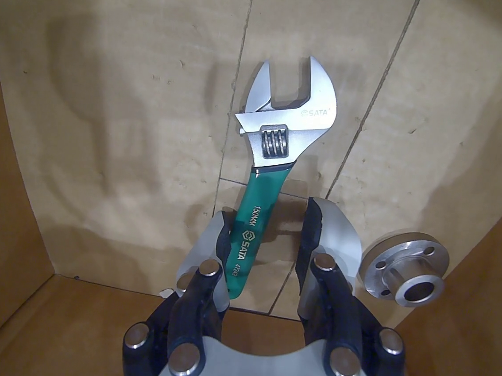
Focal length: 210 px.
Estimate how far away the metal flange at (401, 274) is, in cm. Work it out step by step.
Actual span ≈ 4.4 cm
Endpoints: (395, 301), (413, 232)
Span in pixels = sqrt((413 - 395)^2 + (301 - 232)^2) = 71 px
Depth = focal length * actual span / span in pixels = 210 * 4.4 / 71 = 13.0 cm
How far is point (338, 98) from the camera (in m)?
0.091
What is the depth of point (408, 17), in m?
0.074
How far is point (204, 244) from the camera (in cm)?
10.1
